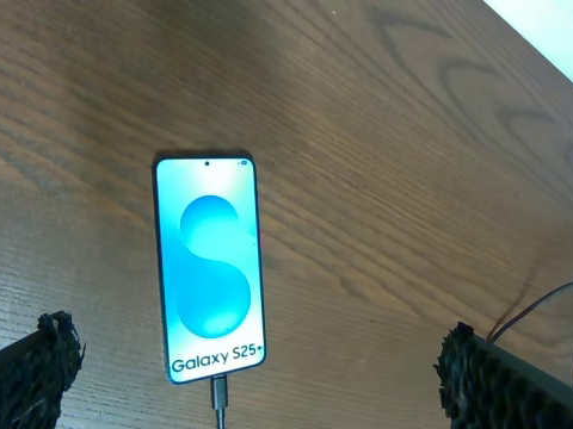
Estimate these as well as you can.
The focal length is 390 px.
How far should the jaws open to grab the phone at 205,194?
It measures about 7.3 cm.
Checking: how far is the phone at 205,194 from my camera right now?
About 27.3 cm from the camera.
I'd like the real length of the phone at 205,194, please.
It's 15.7 cm long.
